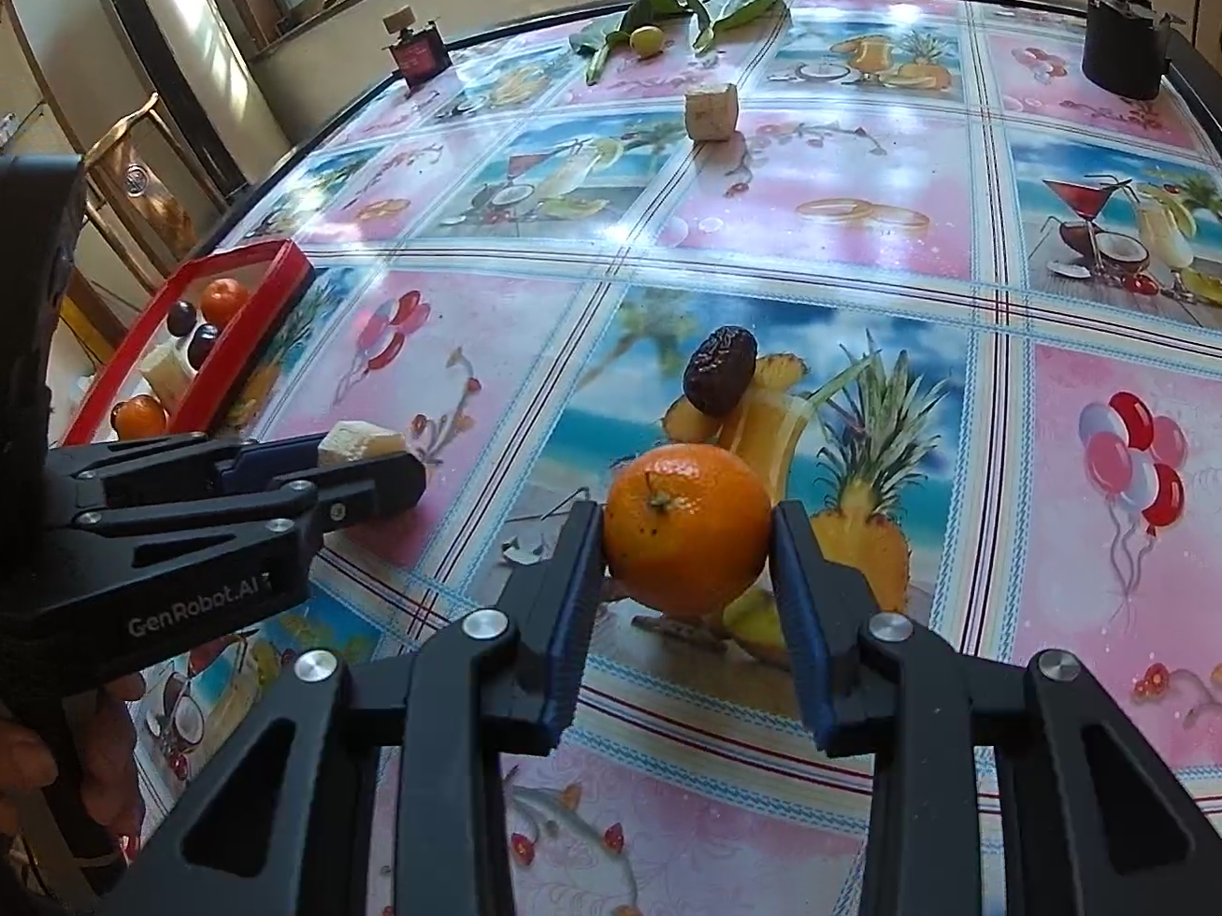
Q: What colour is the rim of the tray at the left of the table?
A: The tray's rim is red.
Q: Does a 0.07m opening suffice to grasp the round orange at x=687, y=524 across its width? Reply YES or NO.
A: YES
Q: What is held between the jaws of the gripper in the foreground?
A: An orange citrus fruit.
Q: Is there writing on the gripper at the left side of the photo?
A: Yes, there is.
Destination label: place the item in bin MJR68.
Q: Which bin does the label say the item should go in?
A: The item should go in bin MJR68.
